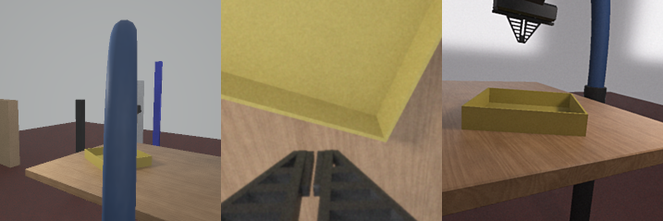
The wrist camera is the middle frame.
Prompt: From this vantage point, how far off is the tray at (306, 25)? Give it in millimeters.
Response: 216 millimeters

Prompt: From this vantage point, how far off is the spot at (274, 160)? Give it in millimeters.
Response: 287 millimeters

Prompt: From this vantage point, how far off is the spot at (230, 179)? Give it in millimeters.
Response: 297 millimeters

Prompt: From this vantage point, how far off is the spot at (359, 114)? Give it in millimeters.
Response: 252 millimeters

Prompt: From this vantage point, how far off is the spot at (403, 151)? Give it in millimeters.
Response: 289 millimeters

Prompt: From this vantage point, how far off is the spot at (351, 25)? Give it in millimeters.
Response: 217 millimeters

